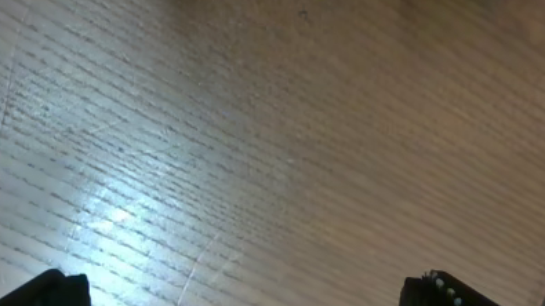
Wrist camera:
[request] does the camera sit more than 290 mm from the spot at pixel (398, 255)
Return a boolean.
[reply] false
[request] Report the depth value at the spot at pixel (378, 142).
[reply] ~178 mm
[request] Give me the depth of the spot at pixel (363, 301).
[reply] ~210 mm
[request] From the camera, how far is the spot at pixel (519, 237)?
[reply] ~208 mm
